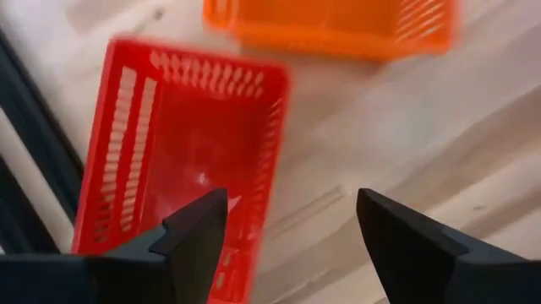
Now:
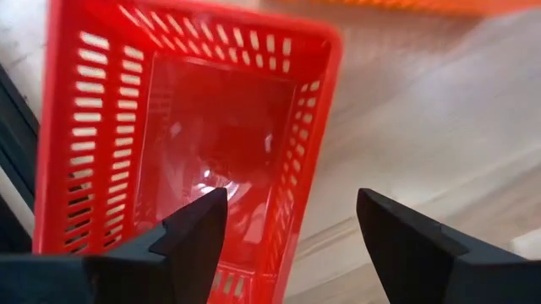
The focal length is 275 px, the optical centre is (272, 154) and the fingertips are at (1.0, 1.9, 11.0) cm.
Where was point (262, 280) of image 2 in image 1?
[244, 257]
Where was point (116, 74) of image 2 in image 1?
[136, 101]
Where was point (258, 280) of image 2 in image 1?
[241, 257]
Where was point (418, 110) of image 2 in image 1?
[350, 124]
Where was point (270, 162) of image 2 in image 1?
[246, 167]
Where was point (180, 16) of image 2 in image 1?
[188, 60]
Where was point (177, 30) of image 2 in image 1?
[183, 69]
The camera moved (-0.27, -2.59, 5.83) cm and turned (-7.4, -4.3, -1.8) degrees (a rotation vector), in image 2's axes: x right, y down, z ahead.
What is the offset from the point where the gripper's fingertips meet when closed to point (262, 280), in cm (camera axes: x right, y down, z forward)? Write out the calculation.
Same point in image 1: (244, 257)
Lens distortion: small
Without the rotation = (244, 257) rotated by (7.4, 4.3, 1.8) degrees = (263, 217)
Parallax in y = 217 - 280 = -63 px
Pixels from centre = 217 - 154 = 63 px
Depth = (focal length * move down - pixels from centre * move ahead) / parallax = (275 * (-2.59) - 63 * 5.83) / (-63) = (-712.25 - 367.29) / (-63) = -1079.54 / (-63) = 17.1 cm
Right of the camera = (x - centre x) * depth / focal length = (262 - 272) * 17.1 / 275 = -0.6 cm
Down from the camera = (y - centre y) * depth / focal length = (280 - 154) * 17.1 / 275 = 7.8 cm
From the fingertips = (right, down, depth) - fingertips = (-0.6, 7.8, 17.1) - (1.0, 1.9, 11.0) = (-1.6, 5.9, 6.1) cm
If I closed now, would that point be between the fingertips? no
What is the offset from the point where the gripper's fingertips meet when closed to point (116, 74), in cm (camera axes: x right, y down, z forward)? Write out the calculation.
Same point in image 1: (136, 101)
Lens distortion: small
Without the rotation = (136, 101) rotated by (7.4, 4.3, 1.8) degrees = (159, 61)
Parallax in x = 159 - 116 = 43 px
Pixels from centre = 159 - 272 = -113 px
Depth = (focal length * move right - pixels from centre * move ahead) / parallax = (275 * (-0.27) - (-113) * 5.83) / 43 = (-74.25 - (-658.79)) / 43 = 584.54 / 43 = 13.6 cm
Right of the camera = (x - centre x) * depth / focal length = (116 - 272) * 13.6 / 275 = -7.7 cm
Down from the camera = (y - centre y) * depth / focal length = (74 - 154) * 13.6 / 275 = -4.0 cm
From the fingertips = (right, down, depth) - fingertips = (-7.7, -4.0, 13.6) - (1.0, 1.9, 11.0) = (-8.7, -5.9, 2.6) cm
If I closed now, would that point be between the fingertips? no
